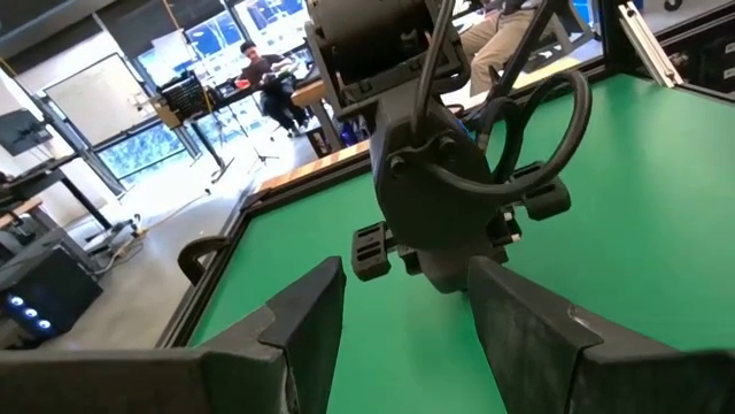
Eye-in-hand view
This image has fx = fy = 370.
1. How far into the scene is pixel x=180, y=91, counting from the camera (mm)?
It's roughly 3133 mm from the lens.
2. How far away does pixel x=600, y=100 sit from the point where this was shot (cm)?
The camera is 57.3 cm from pixel x=600, y=100.
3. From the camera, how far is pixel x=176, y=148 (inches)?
Roughly 150.3 in.
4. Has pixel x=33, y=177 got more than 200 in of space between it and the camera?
No
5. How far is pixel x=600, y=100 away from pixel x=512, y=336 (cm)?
62.5 cm
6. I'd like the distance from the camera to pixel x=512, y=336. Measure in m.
That's 0.079 m.
